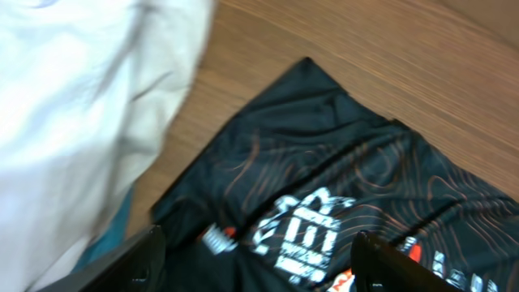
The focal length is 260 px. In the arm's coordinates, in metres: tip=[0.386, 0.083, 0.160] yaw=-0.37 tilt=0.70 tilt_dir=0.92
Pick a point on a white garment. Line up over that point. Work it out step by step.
White garment: pixel (100, 56)
Spot straight below the gripper: (219, 216)
Offset right in the image: about -0.087 m
Offset up in the image: about 0.102 m
Image right, in the arm's axes = (cos(yaw), sin(yaw)) = (cos(-0.37), sin(-0.37)) = (0.932, -0.362)
Image up, in the arm's axes = (-sin(yaw), cos(yaw)) = (0.362, 0.932)
Move = offset right * image right + offset up * image up = -0.087 * (0.932, -0.362) + 0.102 * (0.362, 0.932) = (-0.044, 0.127) m
New position = tip + move = (0.386, 0.083) + (-0.044, 0.127) = (0.342, 0.210) m
Length of the move = sqrt((-0.044)^2 + 0.127^2) = 0.134 m
Lined up already (within 0.02 m)? 0.134 >= 0.02, so no
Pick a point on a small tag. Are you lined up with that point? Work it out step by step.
Small tag: pixel (219, 242)
Spot straight below the gripper: (219, 216)
Offset right in the image: about 0.001 m
Offset up in the image: about -0.024 m
Image right, in the arm's axes = (cos(yaw), sin(yaw)) = (cos(-0.37), sin(-0.37)) = (0.932, -0.362)
Image up, in the arm's axes = (-sin(yaw), cos(yaw)) = (0.362, 0.932)
Move = offset right * image right + offset up * image up = 0.001 * (0.932, -0.362) + (-0.024) * (0.362, 0.932) = (-0.008, -0.023) m
New position = tip + move = (0.386, 0.083) + (-0.008, -0.023) = (0.378, 0.060) m
Length of the move = sqrt((-0.008)^2 + (-0.023)^2) = 0.024 m
Lined up (within 0.02 m)? 0.024 >= 0.02, so no
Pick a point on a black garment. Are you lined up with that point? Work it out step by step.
Black garment: pixel (314, 171)
Spot straight below the gripper: (219, 216)
Offset right in the image: about 0.099 m
Offset up in the image: about 0.047 m
Image right, in the arm's axes = (cos(yaw), sin(yaw)) = (cos(-0.37), sin(-0.37)) = (0.932, -0.362)
Image up, in the arm's axes = (-sin(yaw), cos(yaw)) = (0.362, 0.932)
Move = offset right * image right + offset up * image up = 0.099 * (0.932, -0.362) + 0.047 * (0.362, 0.932) = (0.109, 0.008) m
New position = tip + move = (0.386, 0.083) + (0.109, 0.008) = (0.495, 0.091) m
Length of the move = sqrt(0.109^2 + 0.008^2) = 0.109 m
Lined up (within 0.02 m)? 0.109 >= 0.02, so no
